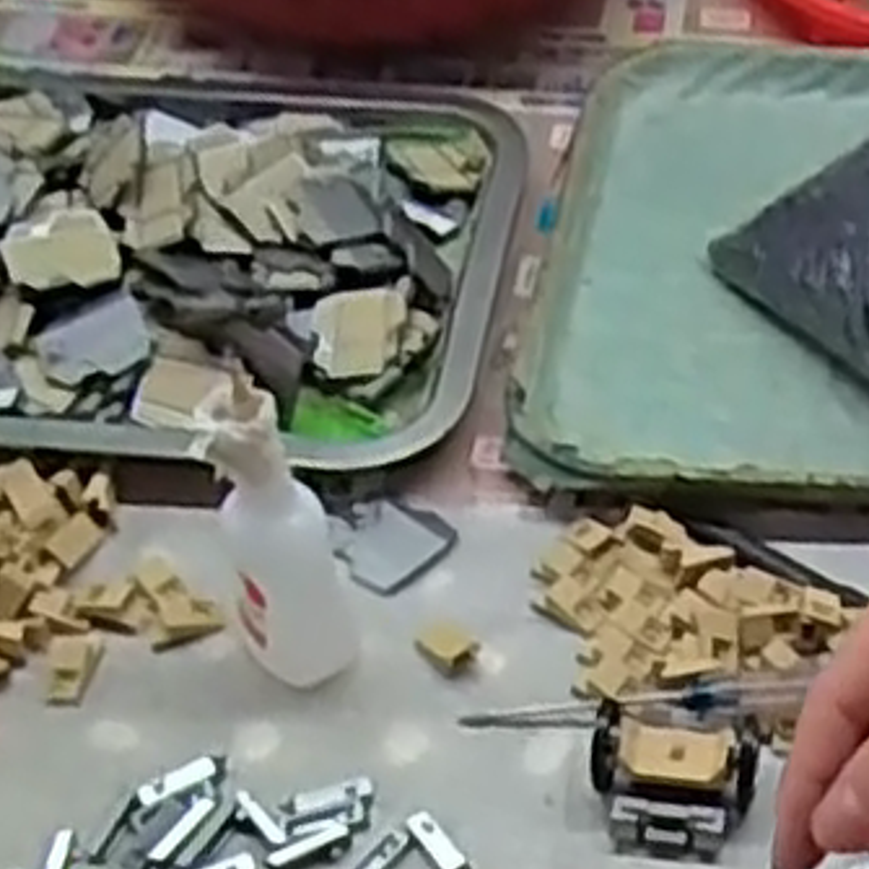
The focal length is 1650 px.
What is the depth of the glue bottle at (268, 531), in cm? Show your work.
Opposite edges: (242, 375), (311, 688)
Physical size ~ 9.5 cm
Apparent size = sqrt((311 - 242)**2 + (688 - 375)**2) = 321 px
Distance from the camera = focal length * physical size / apparent size = 1650 * 9.5 / 321 = 48.8 cm
